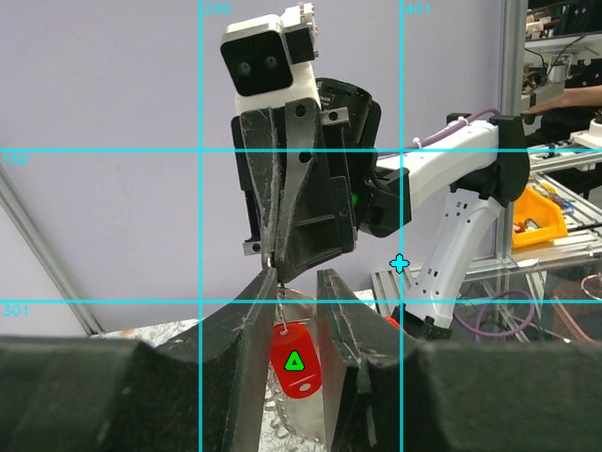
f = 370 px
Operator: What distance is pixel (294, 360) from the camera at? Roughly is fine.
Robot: Estimated at 16 cm.
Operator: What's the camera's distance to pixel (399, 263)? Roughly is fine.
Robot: About 87 cm.
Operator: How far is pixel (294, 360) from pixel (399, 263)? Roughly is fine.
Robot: Close to 75 cm.
